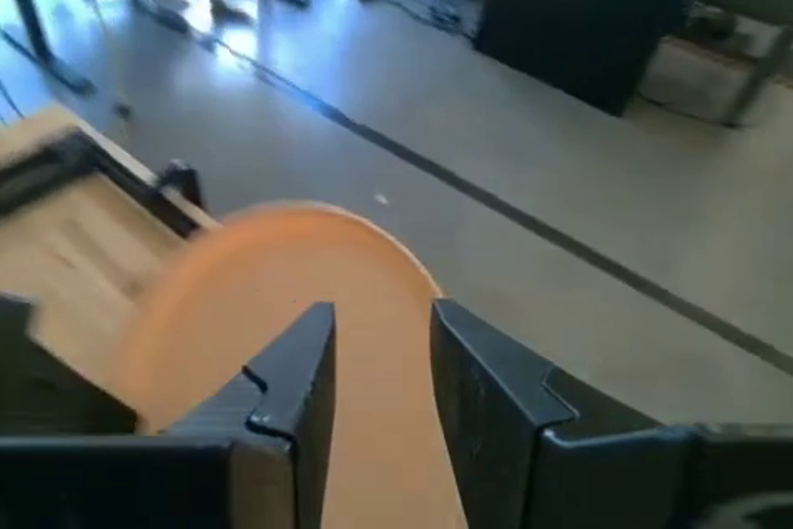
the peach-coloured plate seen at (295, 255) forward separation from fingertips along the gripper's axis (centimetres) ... 14
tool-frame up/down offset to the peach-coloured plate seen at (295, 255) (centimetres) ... 5 down
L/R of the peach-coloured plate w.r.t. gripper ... left
